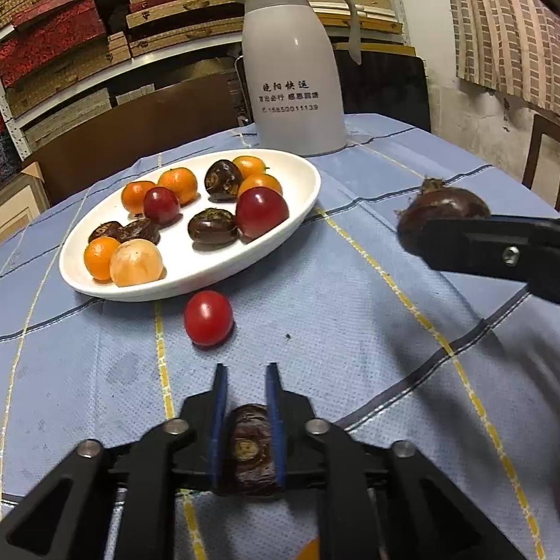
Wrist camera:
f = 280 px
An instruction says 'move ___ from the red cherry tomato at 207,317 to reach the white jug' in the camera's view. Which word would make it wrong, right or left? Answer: left
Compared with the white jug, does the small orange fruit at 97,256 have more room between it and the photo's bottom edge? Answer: no
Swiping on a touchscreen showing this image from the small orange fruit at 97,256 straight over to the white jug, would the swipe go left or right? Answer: right
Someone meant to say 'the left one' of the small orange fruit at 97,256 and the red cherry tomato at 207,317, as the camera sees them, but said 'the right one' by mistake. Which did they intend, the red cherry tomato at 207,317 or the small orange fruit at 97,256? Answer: the small orange fruit
